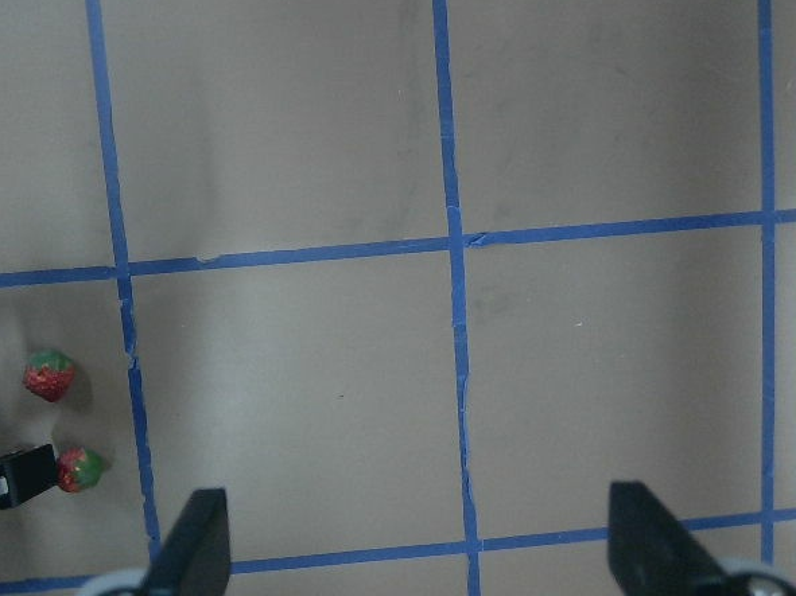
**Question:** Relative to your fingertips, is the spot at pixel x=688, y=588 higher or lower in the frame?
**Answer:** Lower

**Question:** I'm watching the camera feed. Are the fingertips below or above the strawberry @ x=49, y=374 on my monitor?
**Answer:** Below

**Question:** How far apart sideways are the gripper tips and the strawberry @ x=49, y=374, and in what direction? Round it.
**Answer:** Left: 0.23 m

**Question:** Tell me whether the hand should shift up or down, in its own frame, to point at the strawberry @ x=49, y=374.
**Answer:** Down

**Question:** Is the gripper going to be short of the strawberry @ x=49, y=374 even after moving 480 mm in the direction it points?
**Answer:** No

